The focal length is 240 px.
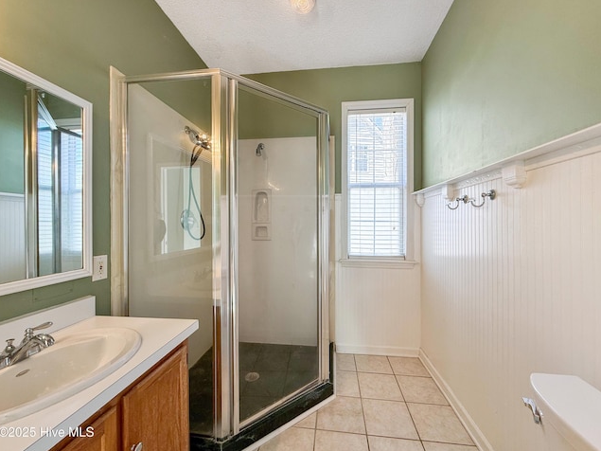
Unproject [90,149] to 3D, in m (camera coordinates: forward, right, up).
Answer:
(1.15, -1.00, 0.36)

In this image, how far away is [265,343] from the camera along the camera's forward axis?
2.18m

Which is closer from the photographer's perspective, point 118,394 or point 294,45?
point 118,394

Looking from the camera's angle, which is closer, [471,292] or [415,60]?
[471,292]

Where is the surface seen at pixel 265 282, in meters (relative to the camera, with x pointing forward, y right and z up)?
(2.33, -0.34, -0.55)

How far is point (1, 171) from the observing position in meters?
0.83

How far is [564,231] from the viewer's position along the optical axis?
860mm

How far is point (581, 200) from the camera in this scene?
0.80 metres

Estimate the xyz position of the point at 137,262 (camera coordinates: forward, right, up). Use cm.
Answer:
(142, -96, -22)

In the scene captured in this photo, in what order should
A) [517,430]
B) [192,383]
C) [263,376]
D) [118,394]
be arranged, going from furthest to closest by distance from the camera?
[263,376]
[192,383]
[517,430]
[118,394]

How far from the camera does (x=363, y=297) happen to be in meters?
2.30

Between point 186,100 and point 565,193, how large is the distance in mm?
1869

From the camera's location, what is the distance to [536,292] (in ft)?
3.22

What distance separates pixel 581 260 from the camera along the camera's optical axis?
0.80 m

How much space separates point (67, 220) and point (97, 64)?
805 millimetres

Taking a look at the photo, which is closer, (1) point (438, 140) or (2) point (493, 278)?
(2) point (493, 278)

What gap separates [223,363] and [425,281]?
5.74 ft

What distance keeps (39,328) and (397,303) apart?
2.35 m

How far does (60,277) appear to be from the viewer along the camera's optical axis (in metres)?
1.02

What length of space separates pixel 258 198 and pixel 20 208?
1.46 metres

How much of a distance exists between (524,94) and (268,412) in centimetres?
211

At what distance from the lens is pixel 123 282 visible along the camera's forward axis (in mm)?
1349

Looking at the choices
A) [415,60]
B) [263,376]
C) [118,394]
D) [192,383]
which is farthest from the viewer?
[415,60]
